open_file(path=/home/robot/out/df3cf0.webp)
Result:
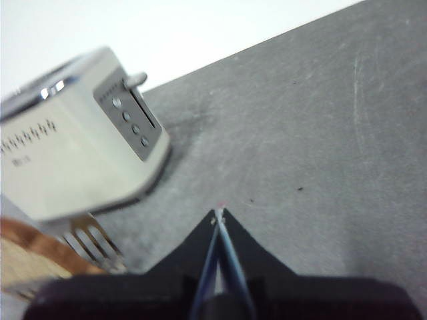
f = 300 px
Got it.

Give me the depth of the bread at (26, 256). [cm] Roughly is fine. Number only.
26
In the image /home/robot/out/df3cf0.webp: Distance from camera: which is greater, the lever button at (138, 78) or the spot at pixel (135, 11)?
spot at pixel (135, 11)
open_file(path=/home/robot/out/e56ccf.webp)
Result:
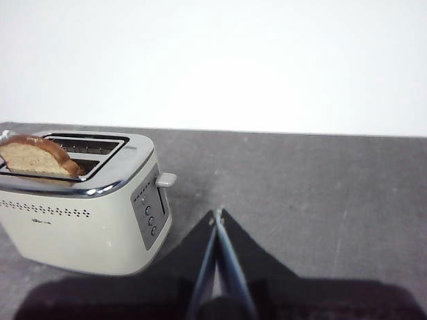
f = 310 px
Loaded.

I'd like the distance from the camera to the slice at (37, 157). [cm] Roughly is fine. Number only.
40
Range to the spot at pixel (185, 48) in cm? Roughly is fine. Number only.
78
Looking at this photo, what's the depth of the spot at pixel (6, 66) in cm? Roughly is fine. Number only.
96
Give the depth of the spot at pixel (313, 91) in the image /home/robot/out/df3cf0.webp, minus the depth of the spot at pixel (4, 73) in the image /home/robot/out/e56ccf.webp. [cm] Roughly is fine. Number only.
-53
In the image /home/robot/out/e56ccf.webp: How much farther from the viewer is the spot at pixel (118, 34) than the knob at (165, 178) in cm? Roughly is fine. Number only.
34
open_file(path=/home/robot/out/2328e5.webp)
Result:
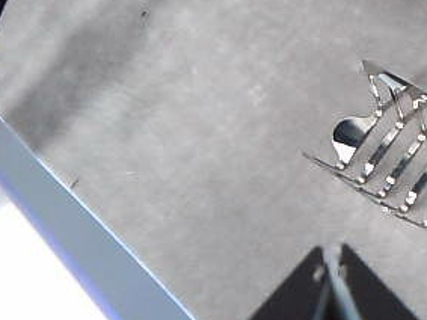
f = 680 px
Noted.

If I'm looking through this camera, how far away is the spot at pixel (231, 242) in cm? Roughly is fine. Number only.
49
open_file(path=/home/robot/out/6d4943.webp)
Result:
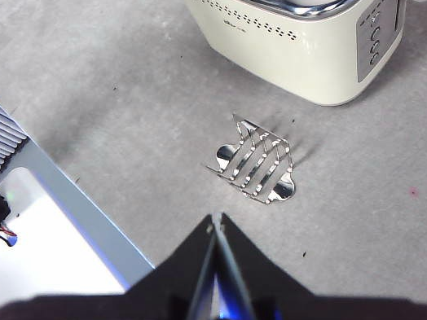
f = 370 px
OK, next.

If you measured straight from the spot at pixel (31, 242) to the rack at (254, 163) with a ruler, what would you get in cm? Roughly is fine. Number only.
35
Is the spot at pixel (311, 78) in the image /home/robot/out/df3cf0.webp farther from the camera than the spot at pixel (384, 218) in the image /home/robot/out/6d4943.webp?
yes
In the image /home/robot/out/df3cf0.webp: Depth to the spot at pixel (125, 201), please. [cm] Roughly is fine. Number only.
41
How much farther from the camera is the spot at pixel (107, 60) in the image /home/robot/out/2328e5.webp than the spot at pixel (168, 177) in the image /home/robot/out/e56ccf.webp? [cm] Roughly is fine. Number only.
15
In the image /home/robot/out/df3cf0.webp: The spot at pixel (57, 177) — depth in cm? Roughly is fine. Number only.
39
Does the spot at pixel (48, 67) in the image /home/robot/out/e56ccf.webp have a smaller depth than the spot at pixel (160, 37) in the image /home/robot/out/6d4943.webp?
no
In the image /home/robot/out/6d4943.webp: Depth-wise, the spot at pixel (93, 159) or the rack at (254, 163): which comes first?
rack at (254, 163)
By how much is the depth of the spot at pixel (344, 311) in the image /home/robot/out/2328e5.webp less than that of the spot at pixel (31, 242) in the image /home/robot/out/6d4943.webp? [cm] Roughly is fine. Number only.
44
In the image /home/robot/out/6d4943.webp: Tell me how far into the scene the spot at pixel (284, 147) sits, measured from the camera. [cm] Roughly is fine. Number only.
46
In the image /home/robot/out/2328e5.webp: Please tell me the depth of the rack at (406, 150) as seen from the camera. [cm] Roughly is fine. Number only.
45
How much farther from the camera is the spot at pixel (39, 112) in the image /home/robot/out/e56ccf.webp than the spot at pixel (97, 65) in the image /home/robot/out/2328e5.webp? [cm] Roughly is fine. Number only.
41
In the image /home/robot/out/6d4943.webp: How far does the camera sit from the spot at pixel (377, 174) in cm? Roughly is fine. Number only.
41
